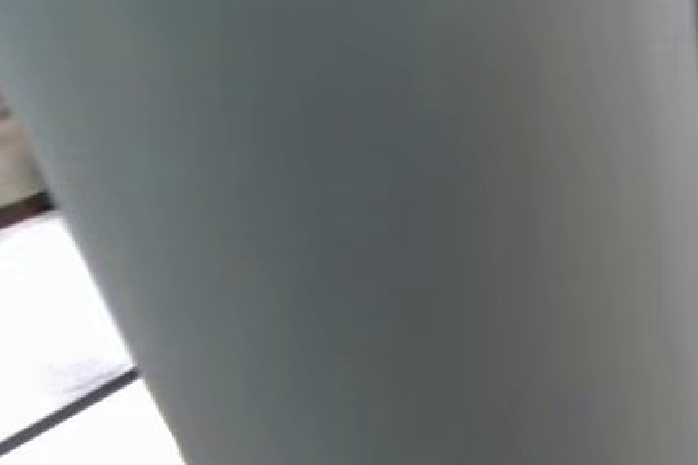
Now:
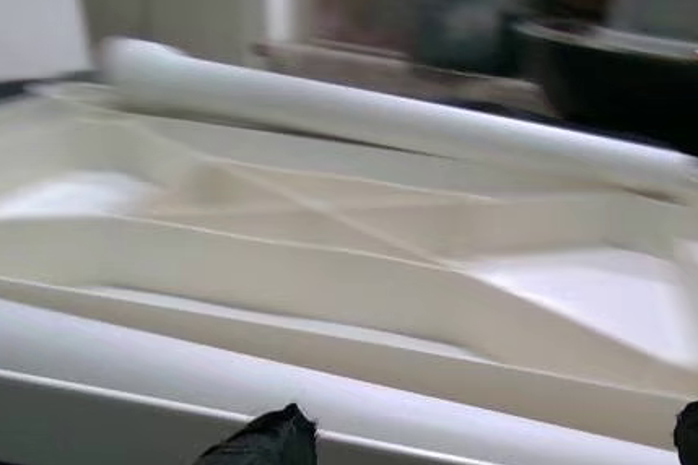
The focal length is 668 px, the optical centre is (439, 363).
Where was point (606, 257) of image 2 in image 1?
out of view
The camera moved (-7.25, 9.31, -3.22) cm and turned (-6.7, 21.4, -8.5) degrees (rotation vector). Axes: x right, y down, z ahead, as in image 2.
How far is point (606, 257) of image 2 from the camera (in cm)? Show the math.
Same point in image 1: out of view, so can't triangulate
Estimated depth ≈ 40.6 cm
